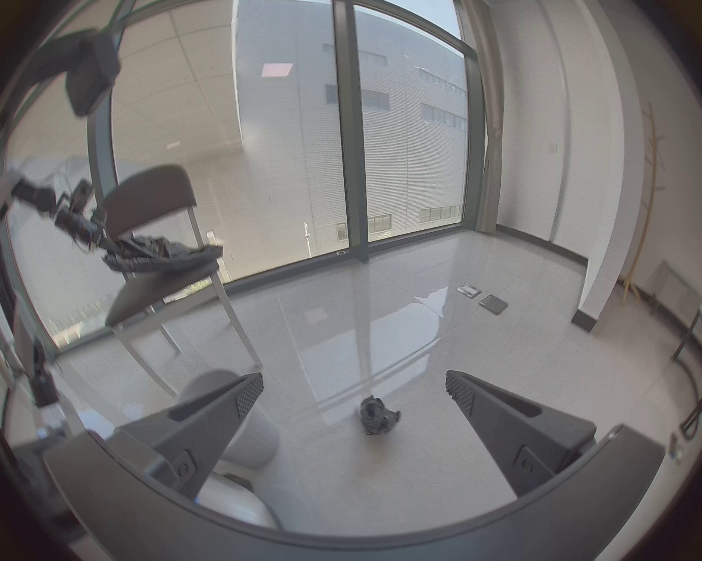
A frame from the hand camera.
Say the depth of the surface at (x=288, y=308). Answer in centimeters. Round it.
101cm from the camera.
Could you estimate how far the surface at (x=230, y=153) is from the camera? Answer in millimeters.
868mm from the camera.
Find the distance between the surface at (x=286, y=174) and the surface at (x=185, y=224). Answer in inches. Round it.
It's about 27in.
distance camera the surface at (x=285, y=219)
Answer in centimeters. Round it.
Looks like 120cm.
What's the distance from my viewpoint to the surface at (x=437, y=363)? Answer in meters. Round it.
It's 0.65m away.
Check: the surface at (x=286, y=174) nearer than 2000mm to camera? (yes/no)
Yes
